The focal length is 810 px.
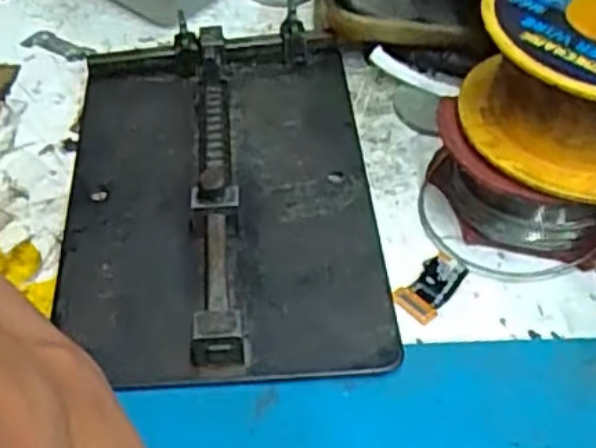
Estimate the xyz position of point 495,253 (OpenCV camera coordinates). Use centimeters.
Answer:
(4.8, 0.7, 20.2)

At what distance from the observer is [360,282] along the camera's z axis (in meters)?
0.192

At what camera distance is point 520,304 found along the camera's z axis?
0.635 ft

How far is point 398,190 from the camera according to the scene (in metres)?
0.217

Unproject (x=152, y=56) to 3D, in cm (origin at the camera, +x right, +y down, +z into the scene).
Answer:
(-4.5, -5.2, 24.7)

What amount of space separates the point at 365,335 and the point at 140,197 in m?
0.072

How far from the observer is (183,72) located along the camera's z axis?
24.3cm

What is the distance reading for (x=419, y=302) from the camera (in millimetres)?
193

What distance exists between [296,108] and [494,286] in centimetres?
7.9

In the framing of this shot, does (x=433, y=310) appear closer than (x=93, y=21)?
Yes

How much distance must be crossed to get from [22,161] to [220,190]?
69mm

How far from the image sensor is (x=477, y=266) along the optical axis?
0.199 m

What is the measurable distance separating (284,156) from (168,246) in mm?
43

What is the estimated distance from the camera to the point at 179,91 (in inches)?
9.42

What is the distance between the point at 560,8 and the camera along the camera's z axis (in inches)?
7.00

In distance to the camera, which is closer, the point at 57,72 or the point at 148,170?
the point at 148,170

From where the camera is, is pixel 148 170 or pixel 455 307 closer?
pixel 455 307

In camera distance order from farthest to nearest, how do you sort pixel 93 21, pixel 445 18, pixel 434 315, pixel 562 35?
pixel 93 21 → pixel 445 18 → pixel 434 315 → pixel 562 35

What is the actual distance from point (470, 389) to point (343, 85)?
0.339 feet

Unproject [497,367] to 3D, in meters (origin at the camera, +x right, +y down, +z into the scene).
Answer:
(0.043, 0.031, 0.182)

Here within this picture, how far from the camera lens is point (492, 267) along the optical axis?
200mm

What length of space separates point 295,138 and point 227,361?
2.96 inches

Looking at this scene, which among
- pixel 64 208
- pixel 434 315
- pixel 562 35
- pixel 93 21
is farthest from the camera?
pixel 93 21
